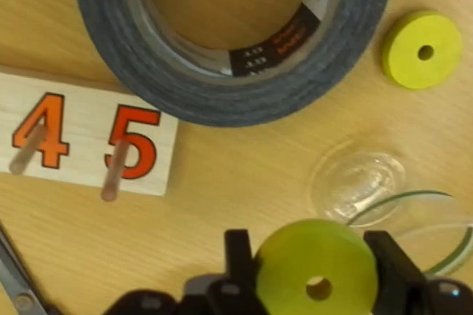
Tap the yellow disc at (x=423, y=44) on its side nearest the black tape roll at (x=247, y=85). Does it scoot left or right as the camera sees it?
Right.
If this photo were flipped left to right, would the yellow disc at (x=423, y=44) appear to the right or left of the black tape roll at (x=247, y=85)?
Left.
